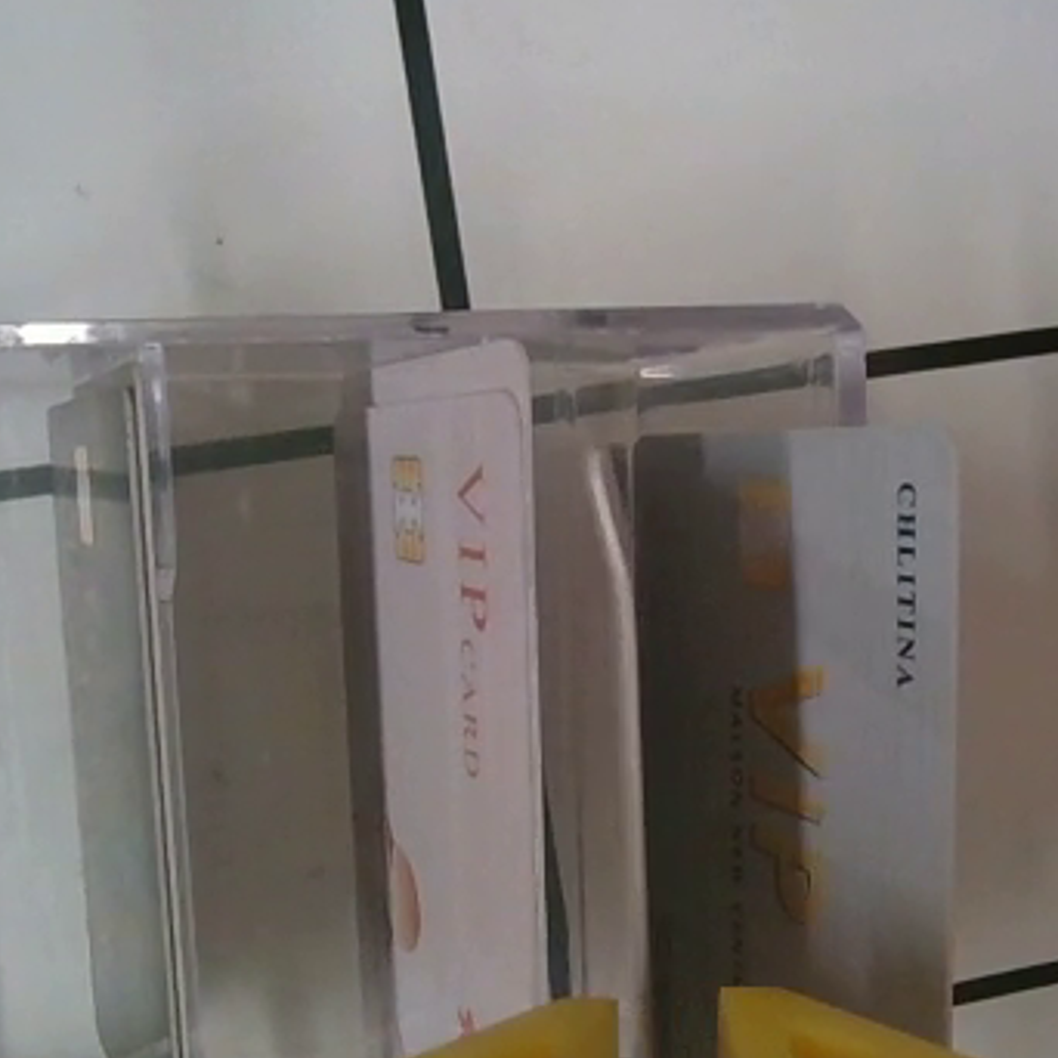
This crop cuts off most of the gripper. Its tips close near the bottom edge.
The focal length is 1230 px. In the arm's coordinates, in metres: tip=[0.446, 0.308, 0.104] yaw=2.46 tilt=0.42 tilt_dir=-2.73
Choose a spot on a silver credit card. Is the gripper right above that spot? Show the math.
Silver credit card: pixel (805, 747)
Where the gripper would land: (542, 787)
Gap right in the picture ≈ 0.015 m
Gap up in the picture ≈ 0.021 m
Picture right, in the arm's axes = (cos(yaw), sin(yaw)) = (cos(2.46), sin(2.46)) = (-0.777, 0.630)
Picture up, in the arm's axes = (-sin(yaw), cos(yaw)) = (-0.630, -0.777)
Move = gap right × picture right + gap up × picture up = 0.015 × (-0.777, 0.630) + 0.021 × (-0.630, -0.777) = (-0.025, -0.007) m
Goal = tip + move = (0.446, 0.308) + (-0.025, -0.007) = (0.421, 0.301) m
Distance to move = √((-0.025)² + (-0.007)²) = 0.026 m
Lined up (within 0.02 m)? 0.026 ≥ 0.02, so no
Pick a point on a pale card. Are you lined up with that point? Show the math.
Pale card: pixel (453, 685)
Where the gripper would land: (542, 787)
Gap right in the picture ≈ -0.015 m
Gap up in the picture ≈ 0.024 m
Picture right, in the arm's axes = (cos(yaw), sin(yaw)) = (cos(2.46), sin(2.46)) = (-0.777, 0.630)
Picture up, in the arm's axes = (-sin(yaw), cos(yaw)) = (-0.630, -0.777)
Move = gap right × picture right + gap up × picture up = -0.015 × (-0.777, 0.630) + 0.024 × (-0.630, -0.777) = (-0.003, -0.028) m
Goal = tip + move = (0.446, 0.308) + (-0.003, -0.028) = (0.443, 0.280) m
Distance to move = √((-0.003)² + (-0.028)²) = 0.028 m
Lined up (within 0.02 m)? 0.028 ≥ 0.02, so no
